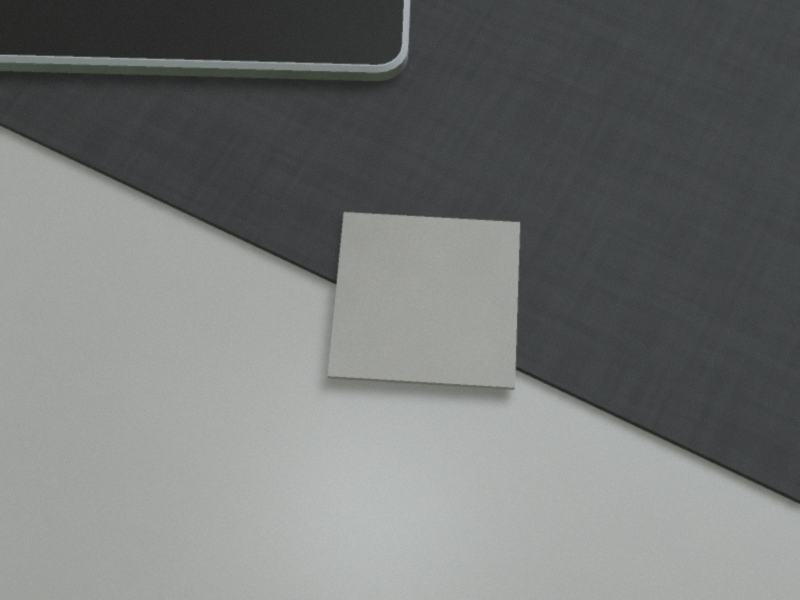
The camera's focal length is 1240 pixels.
Compute the depth of the tile near <426, 301> in camera coordinates.
A. 386 millimetres B. 996 millimetres C. 620 millimetres D. 241 millimetres

A.

Can you tell how far the spot at <437, 583> is from the camera?
A. 355 millimetres B. 533 millimetres

A.

From the camera, how far is the spot at <478, 286>?
A. 389 millimetres B. 831 millimetres C. 85 millimetres D. 182 millimetres

A.

distance from camera to the spot at <382, 80>?
A. 422 millimetres B. 1299 millimetres C. 740 millimetres

A.

How much is the distance from the spot at <54, 38> to the tile near <426, 301>?
A. 26 millimetres B. 86 millimetres C. 47 millimetres D. 158 millimetres

D.

Where along the depth axis is the spot at <121, 43>, counting from the camera?
A. 421 millimetres B. 726 millimetres

A.

Based on this photo, what's the distance between the spot at <168, 315> and the spot at <437, 583>?
A. 118 millimetres B. 235 millimetres C. 30 millimetres D. 60 millimetres

A.

Please tell me the depth of the spot at <54, 38> as seen from the camera.
A. 898 millimetres B. 422 millimetres

B.

